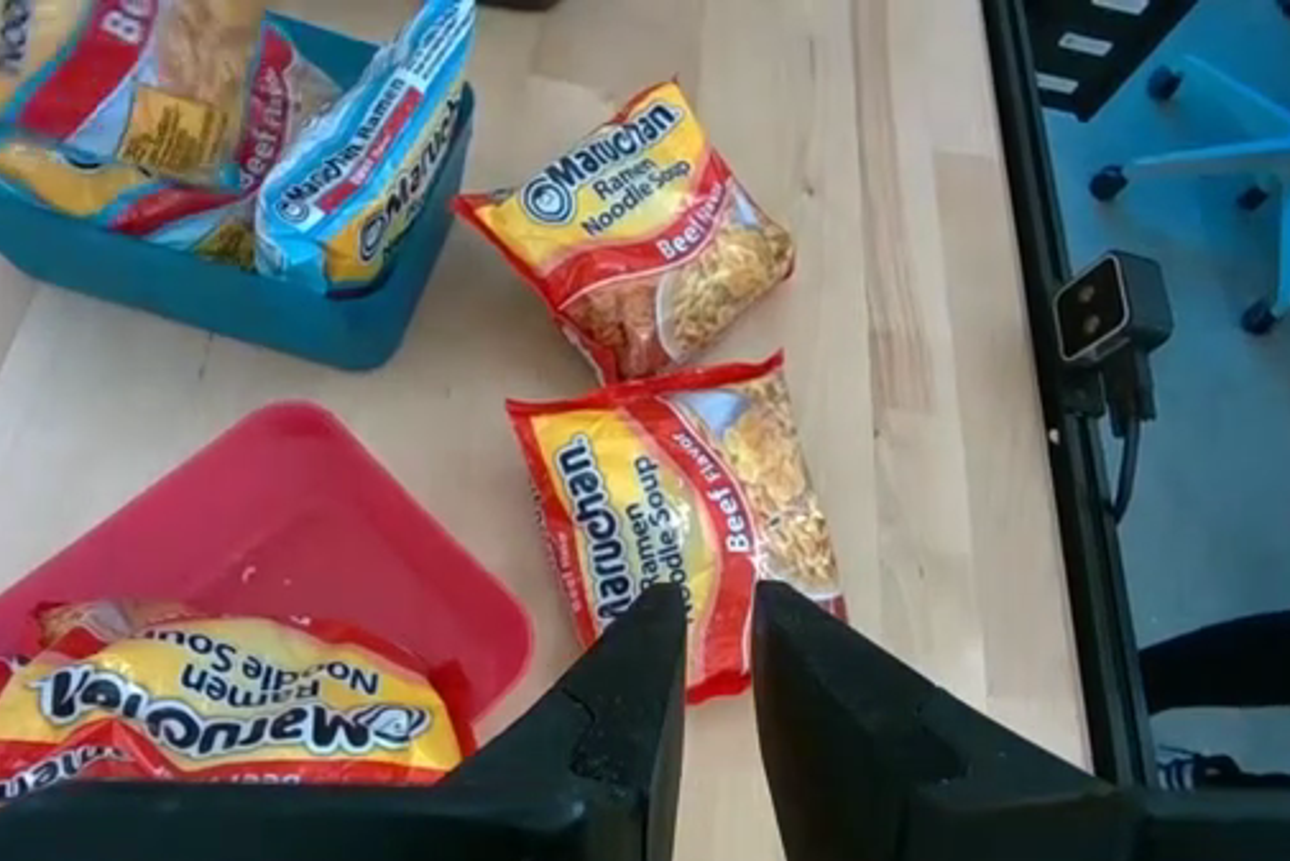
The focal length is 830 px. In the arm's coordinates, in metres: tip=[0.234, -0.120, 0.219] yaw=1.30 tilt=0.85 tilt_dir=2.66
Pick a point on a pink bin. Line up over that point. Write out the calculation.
Pink bin: pixel (220, 553)
Spot straight below the gripper: (525, 791)
Offset right in the picture ≈ -0.121 m
Offset up in the picture ≈ 0.080 m
Picture right, in the arm's axes = (cos(yaw), sin(yaw)) = (cos(1.30), sin(1.30)) = (0.267, 0.964)
Picture up, in the arm's axes = (-sin(yaw), cos(yaw)) = (-0.964, 0.267)
Move = offset right × picture right + offset up × picture up = -0.121 × (0.267, 0.964) + 0.080 × (-0.964, 0.267) = (-0.109, -0.095) m
New position = tip + move = (0.234, -0.120) + (-0.109, -0.095) = (0.125, -0.215) m
Distance to move = √((-0.109)² + (-0.095)²) = 0.145 m
Lined up before the move (within 0.02 m)? 0.145 ≥ 0.02, so no
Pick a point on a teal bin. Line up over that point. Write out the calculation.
Teal bin: pixel (195, 269)
Spot straight below the gripper: (525, 791)
Offset right in the picture ≈ -0.140 m
Offset up in the picture ≈ 0.173 m
Picture right, in the arm's axes = (cos(yaw), sin(yaw)) = (cos(1.30), sin(1.30)) = (0.267, 0.964)
Picture up, in the arm's axes = (-sin(yaw), cos(yaw)) = (-0.964, 0.267)
Move = offset right × picture right + offset up × picture up = -0.140 × (0.267, 0.964) + 0.173 × (-0.964, 0.267) = (-0.204, -0.089) m
New position = tip + move = (0.234, -0.120) + (-0.204, -0.089) = (0.030, -0.209) m
Distance to move = √((-0.204)² + (-0.089)²) = 0.223 m
Lined up before the move (within 0.02 m)? 0.223 ≥ 0.02, so no
